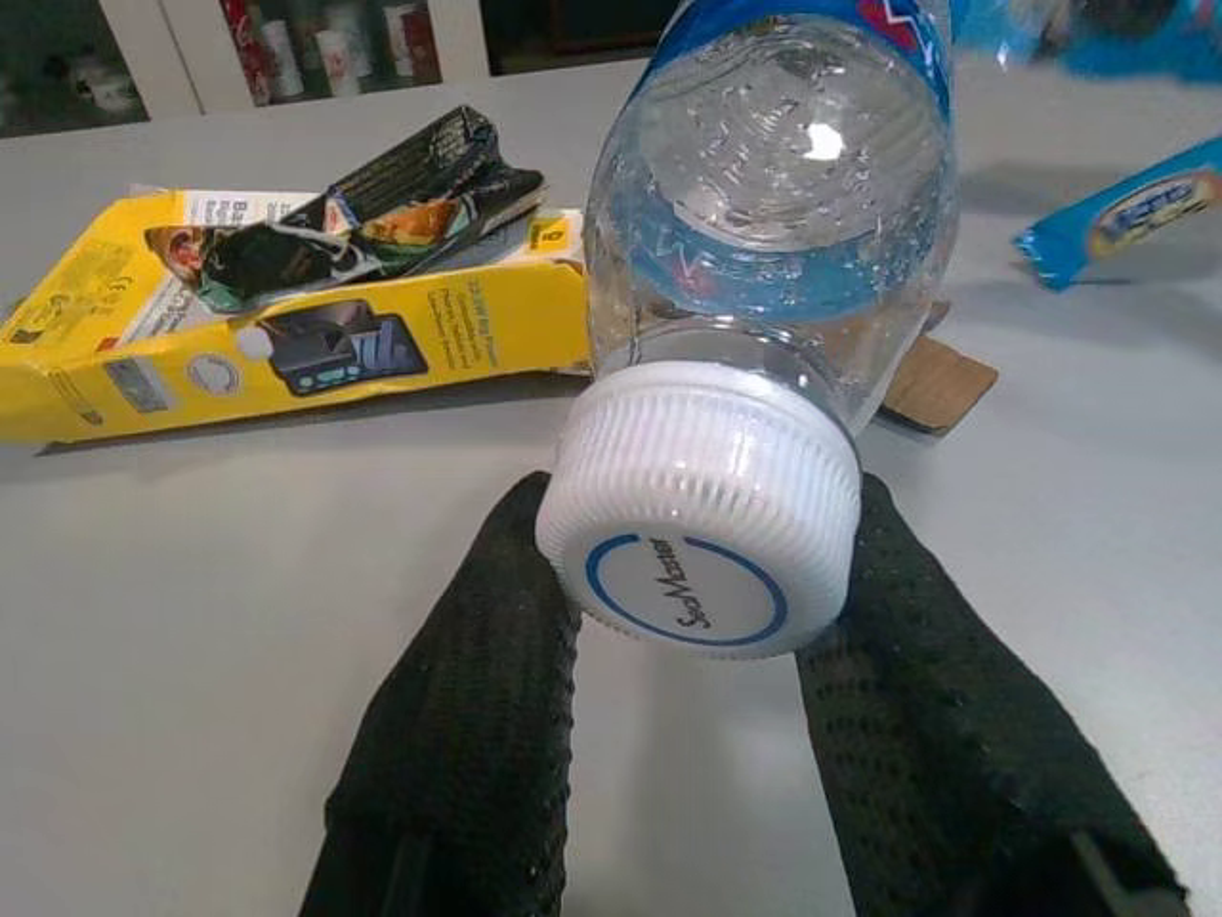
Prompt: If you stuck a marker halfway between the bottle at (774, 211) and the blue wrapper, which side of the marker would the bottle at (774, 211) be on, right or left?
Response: Left.

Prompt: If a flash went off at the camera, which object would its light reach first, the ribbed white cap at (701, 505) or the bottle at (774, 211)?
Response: The ribbed white cap.

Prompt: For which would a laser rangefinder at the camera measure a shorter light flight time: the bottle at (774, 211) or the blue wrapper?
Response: The bottle.

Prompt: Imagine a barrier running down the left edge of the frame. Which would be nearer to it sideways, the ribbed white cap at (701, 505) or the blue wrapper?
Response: The ribbed white cap.

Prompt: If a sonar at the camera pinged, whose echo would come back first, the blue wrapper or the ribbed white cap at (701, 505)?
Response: The ribbed white cap.

